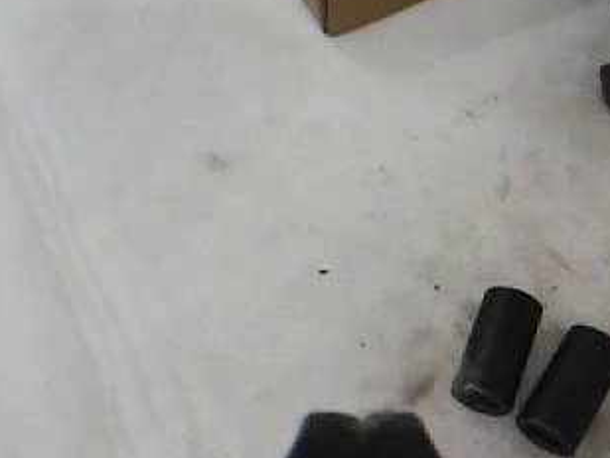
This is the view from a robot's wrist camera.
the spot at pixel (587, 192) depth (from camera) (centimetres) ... 31.1
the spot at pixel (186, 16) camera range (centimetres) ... 35.2
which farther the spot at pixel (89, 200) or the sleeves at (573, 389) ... spot at pixel (89, 200)
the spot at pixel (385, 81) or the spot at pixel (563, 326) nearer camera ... spot at pixel (563, 326)
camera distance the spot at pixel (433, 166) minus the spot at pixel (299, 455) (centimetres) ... 21.6
